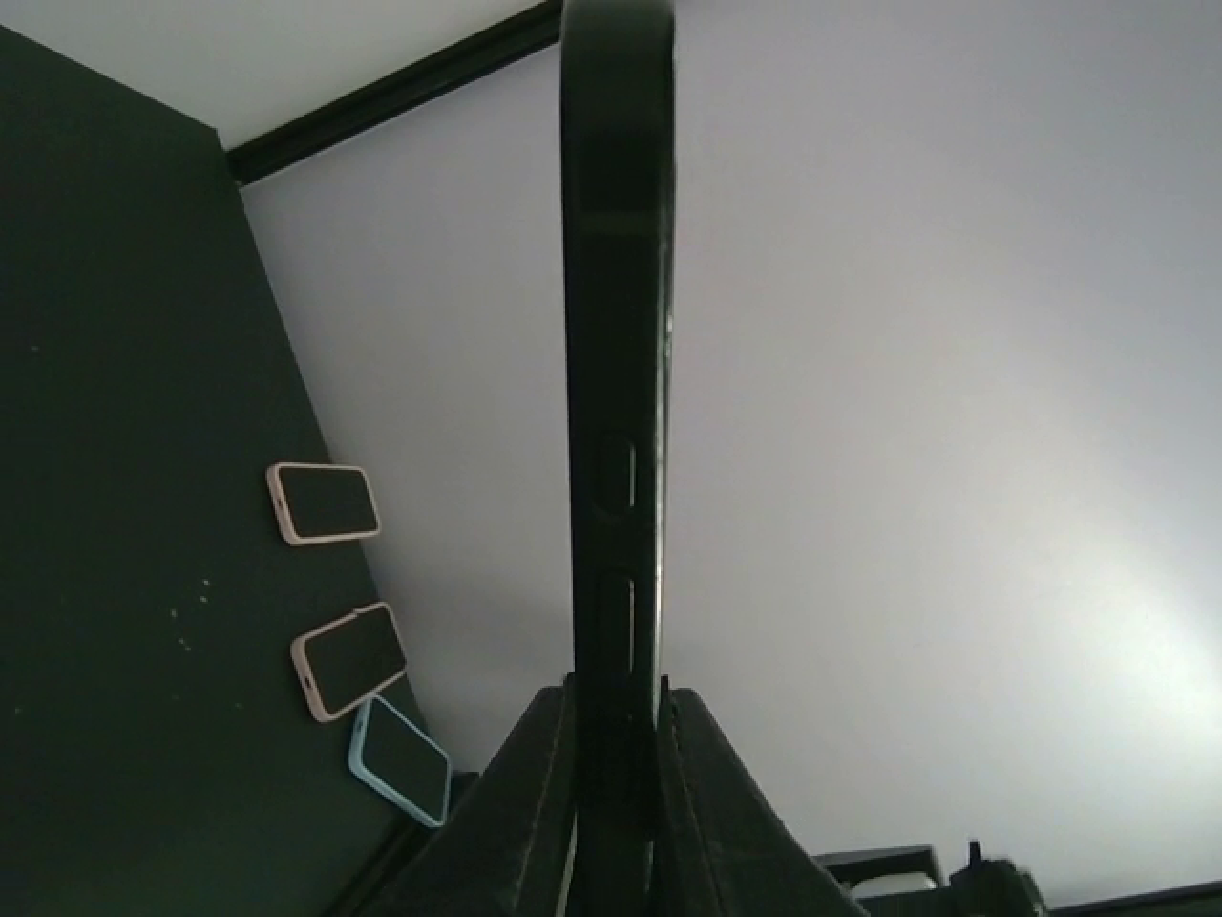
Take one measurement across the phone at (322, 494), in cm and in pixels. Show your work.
Physical size ≈ 7.6 cm
Edge pixels: (319, 465), (328, 541)
Apparent size = √((328 − 319)² + (541 − 465)²) = 77 px
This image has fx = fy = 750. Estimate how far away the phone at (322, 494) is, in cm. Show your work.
Depth = focal length × physical size / apparent size = 750 × 7.6 / 77 = 74.0 cm
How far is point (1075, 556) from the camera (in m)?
0.718
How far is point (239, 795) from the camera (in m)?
0.531
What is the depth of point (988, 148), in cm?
69.9
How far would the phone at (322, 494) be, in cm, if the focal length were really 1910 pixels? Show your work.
Depth = focal length × physical size / apparent size = 1910 × 7.6 / 77 = 188.5 cm
